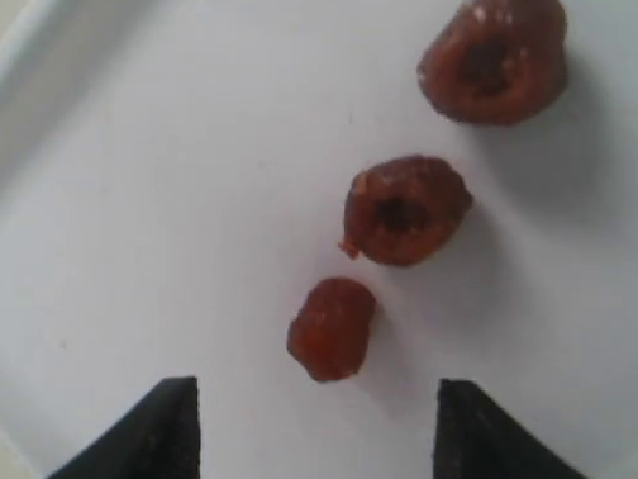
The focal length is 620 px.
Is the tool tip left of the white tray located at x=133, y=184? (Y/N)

N

